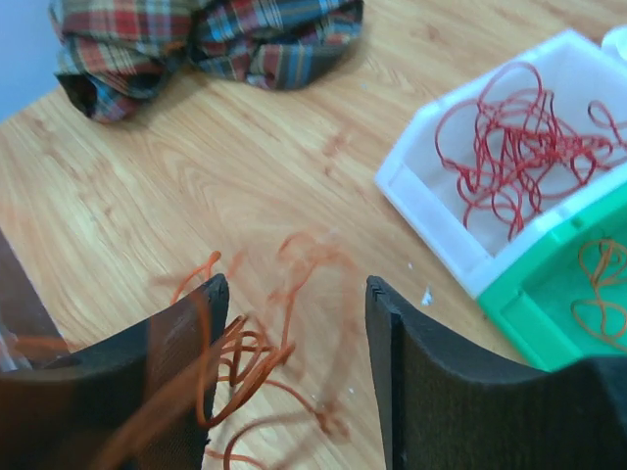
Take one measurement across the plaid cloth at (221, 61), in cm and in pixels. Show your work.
Physical size ≈ 26.6 cm
Endpoints: (59, 61), (338, 61)
Size in pixels = 338 - 59 = 279 px
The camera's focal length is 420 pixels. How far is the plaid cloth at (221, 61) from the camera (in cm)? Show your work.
Distance from the camera = focal length · physical size / size in pixels = 420 · 26.6 / 279 = 40.0 cm
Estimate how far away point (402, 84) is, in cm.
42.2
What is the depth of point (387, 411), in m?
0.109
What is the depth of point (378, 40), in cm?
46.0
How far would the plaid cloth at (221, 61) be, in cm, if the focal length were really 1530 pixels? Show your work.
Distance from the camera = focal length · physical size / size in pixels = 1530 · 26.6 / 279 = 145.9 cm
